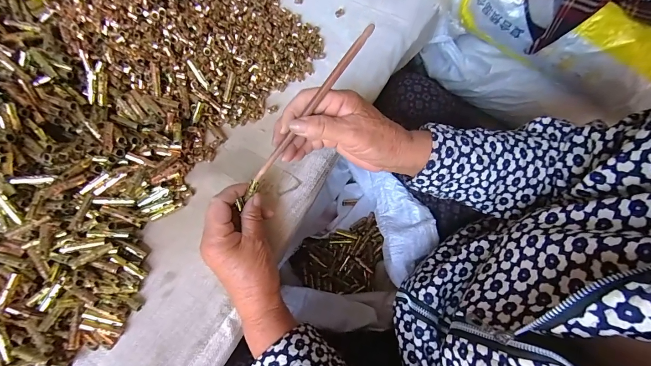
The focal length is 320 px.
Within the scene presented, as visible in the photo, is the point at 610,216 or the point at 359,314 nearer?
the point at 610,216

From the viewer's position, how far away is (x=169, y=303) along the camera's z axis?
33.8 cm

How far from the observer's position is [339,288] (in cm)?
57.4

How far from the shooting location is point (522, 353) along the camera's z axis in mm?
199

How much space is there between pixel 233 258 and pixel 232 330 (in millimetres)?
92

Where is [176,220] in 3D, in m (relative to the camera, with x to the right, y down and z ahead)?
(-0.176, 0.044, 0.375)

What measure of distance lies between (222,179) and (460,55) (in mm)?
498

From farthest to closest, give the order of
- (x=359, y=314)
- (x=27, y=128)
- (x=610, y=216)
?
1. (x=359, y=314)
2. (x=27, y=128)
3. (x=610, y=216)

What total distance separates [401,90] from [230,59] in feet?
0.782

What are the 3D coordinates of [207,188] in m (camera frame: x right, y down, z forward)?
(-0.143, 0.006, 0.385)

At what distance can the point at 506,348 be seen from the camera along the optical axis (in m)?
0.210

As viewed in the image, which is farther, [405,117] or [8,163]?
[405,117]

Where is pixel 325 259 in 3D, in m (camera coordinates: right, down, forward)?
(0.000, 0.142, 0.589)

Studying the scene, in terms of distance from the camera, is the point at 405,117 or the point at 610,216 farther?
the point at 405,117

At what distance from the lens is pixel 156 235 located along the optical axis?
36.8 centimetres

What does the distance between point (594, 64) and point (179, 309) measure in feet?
2.109

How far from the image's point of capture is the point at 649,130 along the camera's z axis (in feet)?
0.750

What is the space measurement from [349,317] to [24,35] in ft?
1.777

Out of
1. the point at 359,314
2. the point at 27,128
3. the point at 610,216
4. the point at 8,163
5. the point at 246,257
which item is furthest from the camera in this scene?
the point at 359,314

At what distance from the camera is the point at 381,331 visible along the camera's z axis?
45.6cm

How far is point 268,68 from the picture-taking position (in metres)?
0.426

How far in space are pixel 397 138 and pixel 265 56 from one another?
0.231m

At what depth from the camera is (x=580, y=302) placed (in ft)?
0.589
